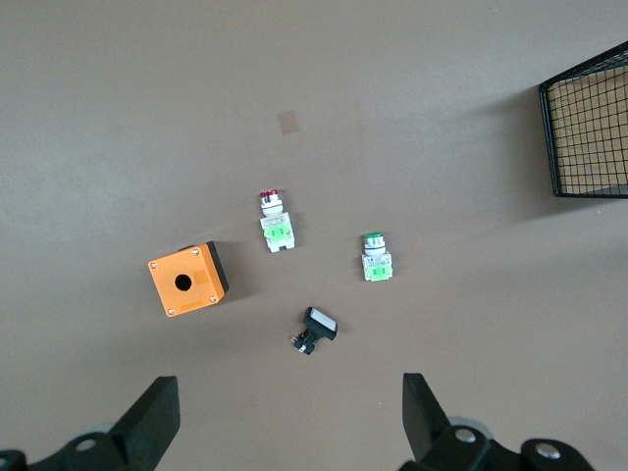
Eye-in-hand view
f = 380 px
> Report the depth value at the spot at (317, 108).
51.3 cm.
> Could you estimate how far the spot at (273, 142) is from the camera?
51.9 cm.
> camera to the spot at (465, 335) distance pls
55.9 cm.
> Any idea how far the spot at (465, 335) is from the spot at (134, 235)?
50.0 cm.
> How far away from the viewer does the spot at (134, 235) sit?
53.7 cm.
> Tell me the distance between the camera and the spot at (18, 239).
53.7 cm.
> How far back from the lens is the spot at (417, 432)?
12.8 cm.
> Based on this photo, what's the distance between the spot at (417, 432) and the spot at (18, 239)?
61.9 cm.
